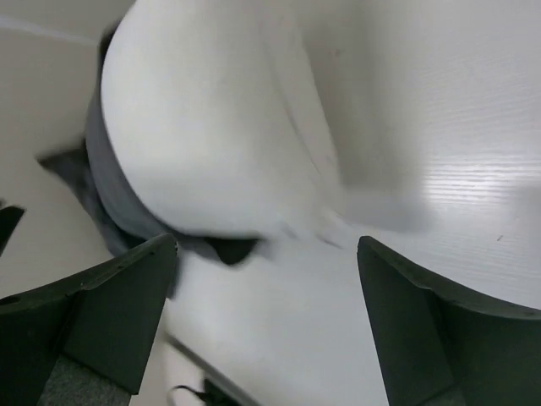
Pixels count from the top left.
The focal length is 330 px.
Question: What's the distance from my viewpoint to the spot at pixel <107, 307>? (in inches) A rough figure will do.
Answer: About 4 inches

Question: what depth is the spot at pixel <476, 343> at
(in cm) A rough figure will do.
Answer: About 6 centimetres

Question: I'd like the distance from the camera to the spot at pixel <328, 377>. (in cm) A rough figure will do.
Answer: About 45 centimetres

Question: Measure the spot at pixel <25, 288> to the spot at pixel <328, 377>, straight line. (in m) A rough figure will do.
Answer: About 0.62 metres

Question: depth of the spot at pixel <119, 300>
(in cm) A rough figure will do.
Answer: About 10 centimetres

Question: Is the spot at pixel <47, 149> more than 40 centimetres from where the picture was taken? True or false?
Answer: True

